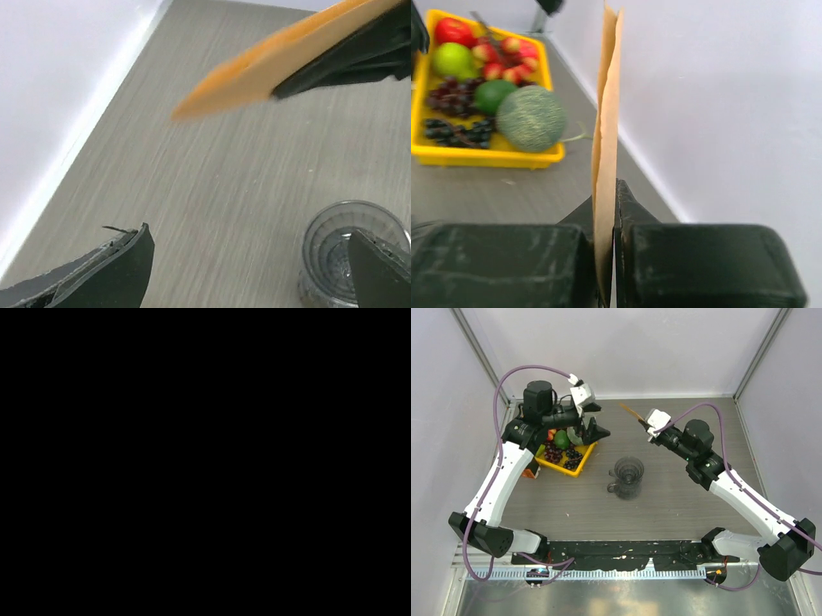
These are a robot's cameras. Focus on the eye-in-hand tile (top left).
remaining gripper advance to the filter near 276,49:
9 cm
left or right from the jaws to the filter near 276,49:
right
